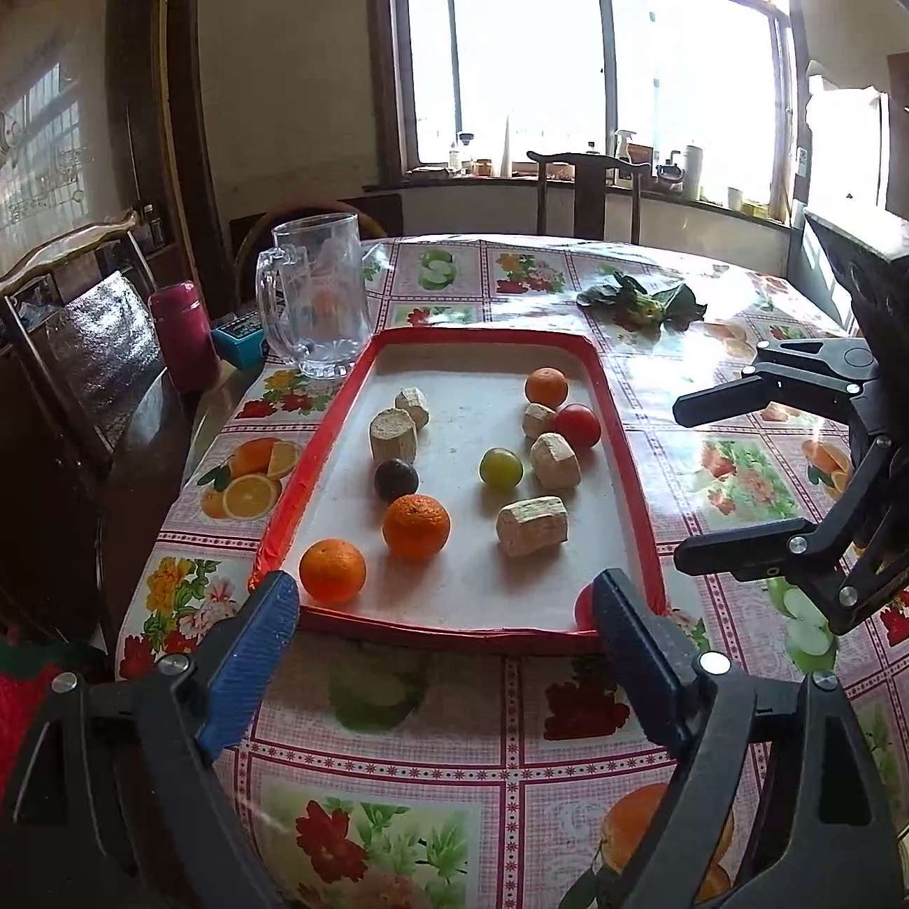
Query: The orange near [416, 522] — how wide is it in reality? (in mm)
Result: approx. 36 millimeters
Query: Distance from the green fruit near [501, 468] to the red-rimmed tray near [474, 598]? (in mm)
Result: approx. 87 millimeters
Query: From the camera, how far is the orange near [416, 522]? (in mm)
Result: approx. 221 millimeters
